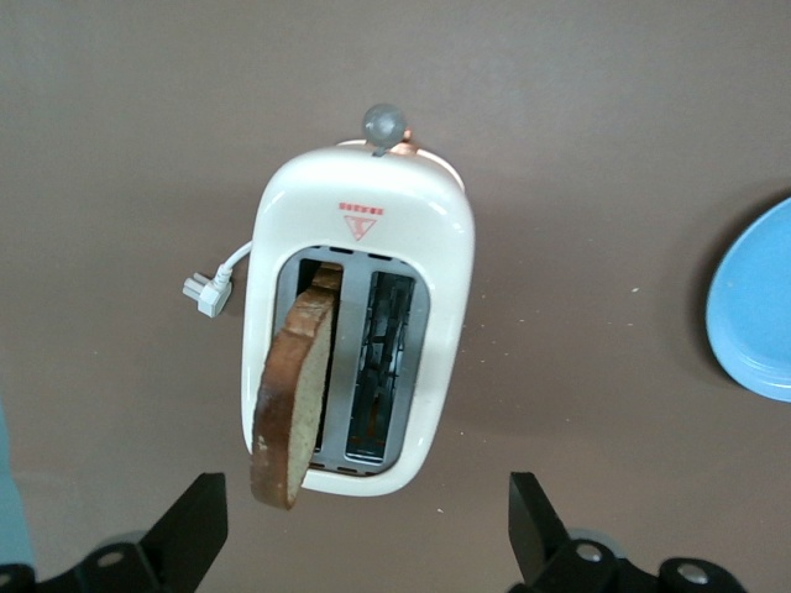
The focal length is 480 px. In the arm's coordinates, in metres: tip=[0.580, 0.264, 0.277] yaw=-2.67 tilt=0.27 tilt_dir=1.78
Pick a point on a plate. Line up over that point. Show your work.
Plate: at (748, 308)
Spot straight below the gripper: (397, 327)
Offset right in the image ≈ 0.303 m
Offset up in the image ≈ -0.042 m (measured parallel to the ground, though from here the point appears above the landing spot)
Image right, in the arm's axes = (cos(yaw), sin(yaw)) = (cos(-2.67), sin(-2.67)) = (-0.891, -0.454)
Image up, in the arm's axes = (-sin(yaw), cos(yaw)) = (0.454, -0.891)
Move = offset right × image right + offset up × image up = 0.303 × (-0.891, -0.454) + (-0.042) × (0.454, -0.891) = (-0.289, -0.100) m
New position = tip + move = (0.580, 0.264) + (-0.289, -0.100) = (0.291, 0.164) m
Length of the move = √((-0.289)² + (-0.100)²) = 0.306 m
Lined up to begin with (within 0.02 m)? 0.306 ≥ 0.02, so no
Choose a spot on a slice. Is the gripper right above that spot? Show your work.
Slice: at (287, 416)
Spot straight below the gripper: (397, 327)
Offset right in the image ≈ -0.045 m
Offset up in the image ≈ -0.009 m
Image right, in the arm's axes = (cos(yaw), sin(yaw)) = (cos(-2.67), sin(-2.67)) = (-0.891, -0.454)
Image up, in the arm's axes = (-sin(yaw), cos(yaw)) = (0.454, -0.891)
Move = offset right × image right + offset up × image up = -0.045 × (-0.891, -0.454) + (-0.009) × (0.454, -0.891) = (0.036, 0.028) m
New position = tip + move = (0.580, 0.264) + (0.036, 0.028) = (0.616, 0.292) m
Length of the move = √(0.036² + 0.028²) = 0.046 m
Lined up (within 0.02 m)? 0.046 ≥ 0.02, so no
